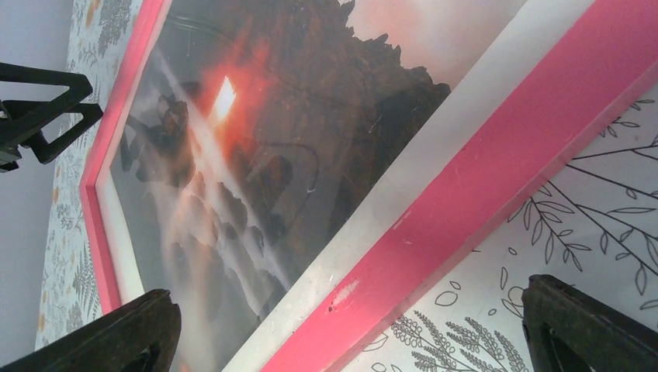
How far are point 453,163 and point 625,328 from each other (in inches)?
2.21

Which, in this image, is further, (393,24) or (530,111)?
(393,24)

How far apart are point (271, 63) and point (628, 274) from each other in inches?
6.75

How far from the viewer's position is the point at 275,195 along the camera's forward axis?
0.170 metres

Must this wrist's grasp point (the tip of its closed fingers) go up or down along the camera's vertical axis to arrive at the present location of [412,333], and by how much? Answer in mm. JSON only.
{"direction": "down", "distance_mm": 20}

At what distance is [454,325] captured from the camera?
0.115 metres

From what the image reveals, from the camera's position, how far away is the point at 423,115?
0.397 ft

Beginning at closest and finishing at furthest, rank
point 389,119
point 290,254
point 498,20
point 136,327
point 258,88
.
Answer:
point 136,327 → point 498,20 → point 389,119 → point 290,254 → point 258,88

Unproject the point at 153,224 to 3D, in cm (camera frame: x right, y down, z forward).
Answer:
(-14.1, 2.8, 26.3)

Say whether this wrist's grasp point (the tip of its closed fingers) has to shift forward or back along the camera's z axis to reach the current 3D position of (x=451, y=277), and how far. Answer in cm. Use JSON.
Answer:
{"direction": "forward", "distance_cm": 2.2}

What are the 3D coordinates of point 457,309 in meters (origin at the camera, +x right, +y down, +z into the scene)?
(0.044, 0.042, 0.115)

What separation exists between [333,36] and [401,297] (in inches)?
4.61

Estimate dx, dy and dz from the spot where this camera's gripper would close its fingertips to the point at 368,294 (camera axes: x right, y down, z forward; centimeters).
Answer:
(1.1, 0.4, 2.3)

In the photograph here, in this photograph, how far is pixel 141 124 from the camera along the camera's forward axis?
29.4 cm

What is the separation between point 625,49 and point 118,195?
368 millimetres

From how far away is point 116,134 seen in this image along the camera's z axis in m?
0.334

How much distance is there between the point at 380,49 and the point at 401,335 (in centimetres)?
11.4

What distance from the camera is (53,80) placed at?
265 millimetres

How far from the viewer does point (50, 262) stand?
1.735ft

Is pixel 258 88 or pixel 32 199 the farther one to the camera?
pixel 32 199

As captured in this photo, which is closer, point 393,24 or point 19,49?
point 393,24

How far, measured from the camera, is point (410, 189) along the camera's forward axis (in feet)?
0.402

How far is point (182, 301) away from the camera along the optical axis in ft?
0.734

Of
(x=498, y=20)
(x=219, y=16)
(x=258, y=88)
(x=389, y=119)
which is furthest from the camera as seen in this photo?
(x=219, y=16)

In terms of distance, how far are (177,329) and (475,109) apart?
117mm

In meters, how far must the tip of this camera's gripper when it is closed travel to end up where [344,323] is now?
0.033

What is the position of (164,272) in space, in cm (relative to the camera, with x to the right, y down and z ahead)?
(-12.3, 6.2, 24.5)
